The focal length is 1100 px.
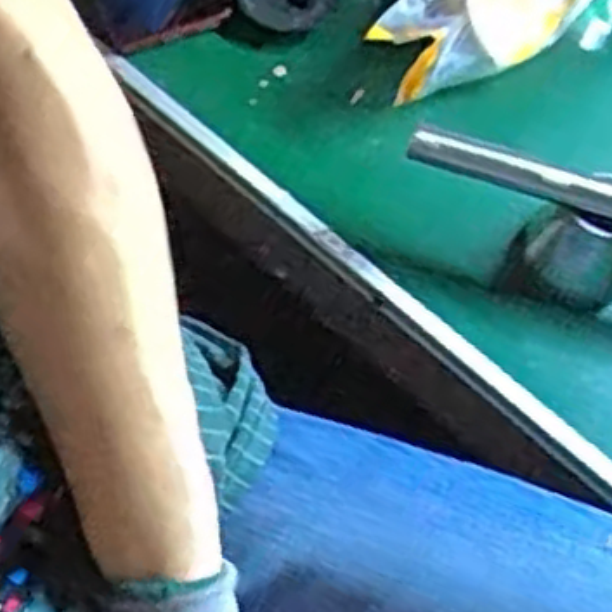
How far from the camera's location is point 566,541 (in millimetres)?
458

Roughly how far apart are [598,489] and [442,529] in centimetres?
12.3

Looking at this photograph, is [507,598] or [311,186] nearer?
[507,598]

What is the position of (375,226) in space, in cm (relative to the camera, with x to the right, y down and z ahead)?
(3.9, -4.5, 62.2)

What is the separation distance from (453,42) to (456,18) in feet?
0.048

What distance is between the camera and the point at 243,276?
0.749 m

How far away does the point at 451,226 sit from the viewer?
60.9 centimetres

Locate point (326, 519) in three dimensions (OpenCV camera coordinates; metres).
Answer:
(0.009, 0.090, 0.464)

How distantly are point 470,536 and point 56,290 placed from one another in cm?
20.1

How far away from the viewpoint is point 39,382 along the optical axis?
40.4 cm

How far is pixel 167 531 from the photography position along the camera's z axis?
39.9 cm

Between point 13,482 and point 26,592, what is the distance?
0.146 ft

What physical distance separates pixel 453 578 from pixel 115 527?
0.142 meters

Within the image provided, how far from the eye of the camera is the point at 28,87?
14.04 inches

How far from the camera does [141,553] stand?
403mm

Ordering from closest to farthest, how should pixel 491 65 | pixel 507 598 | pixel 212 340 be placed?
pixel 507 598 → pixel 212 340 → pixel 491 65

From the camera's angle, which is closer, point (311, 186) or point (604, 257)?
point (604, 257)

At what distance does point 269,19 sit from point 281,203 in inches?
4.79

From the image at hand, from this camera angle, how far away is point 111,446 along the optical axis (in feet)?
1.292

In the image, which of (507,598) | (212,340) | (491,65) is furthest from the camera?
(491,65)

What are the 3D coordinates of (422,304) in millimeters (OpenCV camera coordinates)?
(60, -1, 572)

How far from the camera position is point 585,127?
635mm
